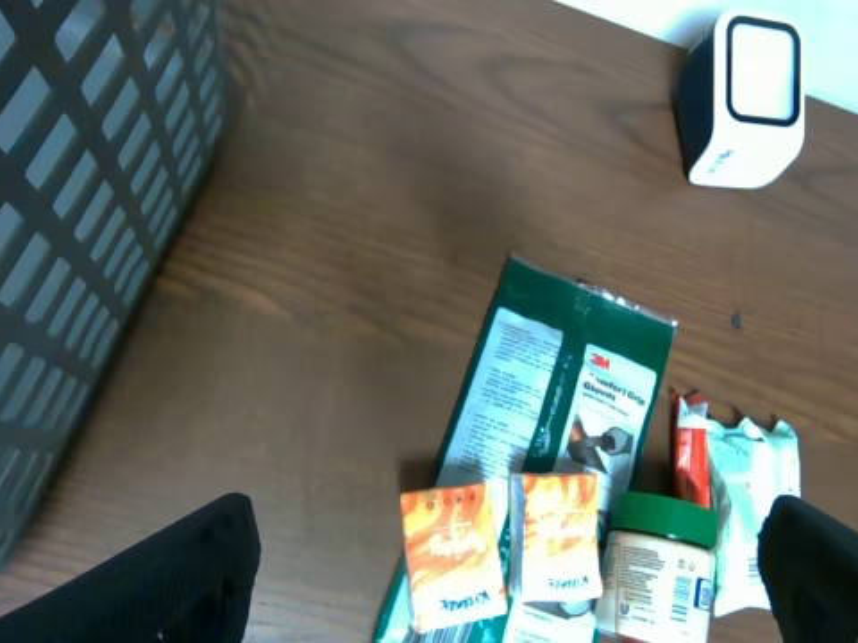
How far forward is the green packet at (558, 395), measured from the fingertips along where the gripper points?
About 27.3 cm.
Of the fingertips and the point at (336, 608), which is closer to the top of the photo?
The fingertips.
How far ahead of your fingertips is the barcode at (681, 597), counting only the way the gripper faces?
About 15.7 cm.
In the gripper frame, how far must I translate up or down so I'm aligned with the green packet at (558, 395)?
15.3 cm down.
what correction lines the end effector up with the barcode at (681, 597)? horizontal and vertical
10.1 cm right, then 21.4 cm down.
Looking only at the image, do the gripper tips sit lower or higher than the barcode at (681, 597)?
Higher.
